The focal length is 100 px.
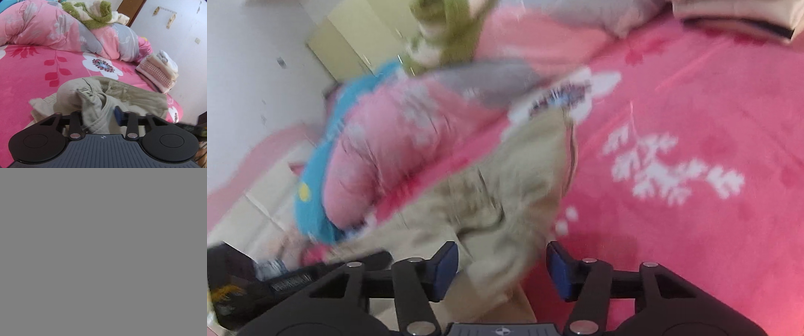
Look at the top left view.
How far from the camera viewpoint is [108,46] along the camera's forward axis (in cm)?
54.4

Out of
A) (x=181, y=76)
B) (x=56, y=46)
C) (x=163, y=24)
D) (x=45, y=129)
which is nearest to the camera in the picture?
(x=45, y=129)

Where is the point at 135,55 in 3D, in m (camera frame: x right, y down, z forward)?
(0.252, -0.241, 0.730)

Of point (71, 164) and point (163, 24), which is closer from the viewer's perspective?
point (71, 164)

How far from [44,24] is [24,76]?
0.247 m

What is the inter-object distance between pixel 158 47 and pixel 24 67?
5.908 ft

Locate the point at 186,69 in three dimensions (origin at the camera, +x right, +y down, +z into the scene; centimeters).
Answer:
(124.8, -24.6, 105.6)

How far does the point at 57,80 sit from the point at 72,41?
25.5cm

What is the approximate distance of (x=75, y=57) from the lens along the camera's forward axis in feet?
1.485

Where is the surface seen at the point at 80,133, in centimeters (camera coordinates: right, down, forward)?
(-1.7, 3.6, 6.5)

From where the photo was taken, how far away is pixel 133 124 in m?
0.076

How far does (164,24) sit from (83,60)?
5.713 ft

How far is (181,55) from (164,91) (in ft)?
3.572

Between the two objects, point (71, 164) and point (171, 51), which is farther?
point (171, 51)

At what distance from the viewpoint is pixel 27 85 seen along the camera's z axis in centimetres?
19.7

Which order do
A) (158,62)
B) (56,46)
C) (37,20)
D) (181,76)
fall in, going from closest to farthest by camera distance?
(37,20) → (56,46) → (158,62) → (181,76)

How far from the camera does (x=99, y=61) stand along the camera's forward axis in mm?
535

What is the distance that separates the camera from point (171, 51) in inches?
48.60

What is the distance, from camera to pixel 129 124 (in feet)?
0.253

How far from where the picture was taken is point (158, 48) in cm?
142.6

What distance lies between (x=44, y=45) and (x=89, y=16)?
261 mm

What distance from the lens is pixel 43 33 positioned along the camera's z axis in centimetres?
31.5

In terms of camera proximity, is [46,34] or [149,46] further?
[149,46]
